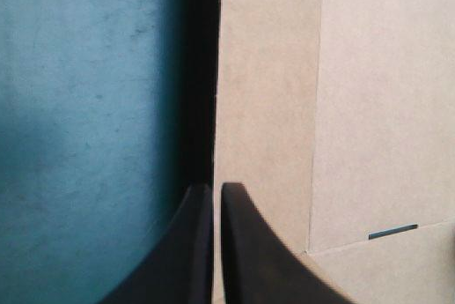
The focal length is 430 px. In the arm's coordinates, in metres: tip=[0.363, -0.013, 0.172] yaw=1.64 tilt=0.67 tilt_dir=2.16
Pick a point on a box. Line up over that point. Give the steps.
Box: at (356, 89)
Spot straight below the gripper: (95, 164)
Error right in the image ≈ 0.185 m
Error up in the image ≈ 0.028 m
Image right, in the arm's axes = (cos(yaw), sin(yaw)) = (cos(1.64), sin(1.64)) = (-0.069, 0.998)
Image up, in the arm's axes = (-sin(yaw), cos(yaw)) = (-0.998, -0.069)
Move = error right * image right + error up * image up = 0.185 * (-0.069, 0.998) + 0.028 * (-0.998, -0.069) = (-0.041, 0.183) m
Goal = tip + move = (0.363, -0.013) + (-0.041, 0.183) = (0.322, 0.170) m
Distance to move = sqrt((-0.041)^2 + 0.183^2) = 0.188 m
Already lined up (within 0.02 m)? 0.188 >= 0.02, so no
